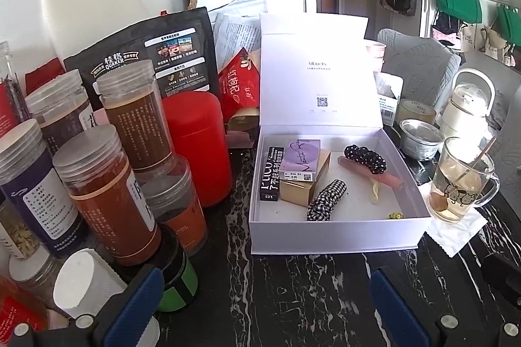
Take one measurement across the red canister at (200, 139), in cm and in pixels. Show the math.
Real size ~ 16.6 cm
Edges: (187, 91), (218, 203)
Apparent size = sqrt((218 - 187)**2 + (203 - 91)**2) = 116 px
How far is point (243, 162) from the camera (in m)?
0.463
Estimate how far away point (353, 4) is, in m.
2.562
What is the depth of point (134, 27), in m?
0.286
